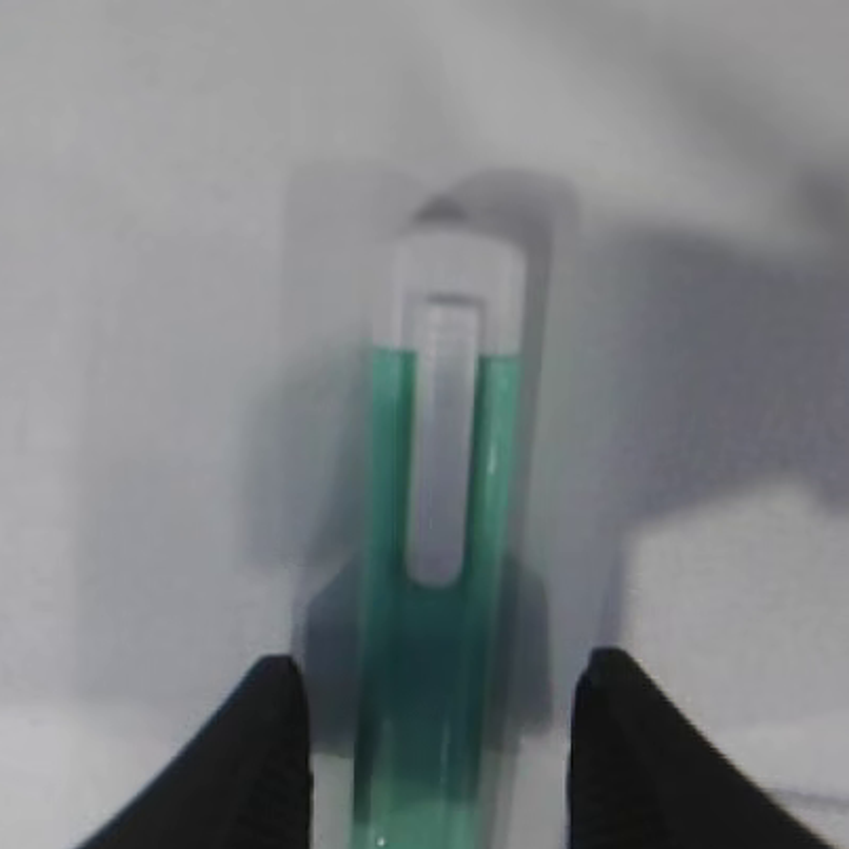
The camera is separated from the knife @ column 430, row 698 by 11.4 centimeters.
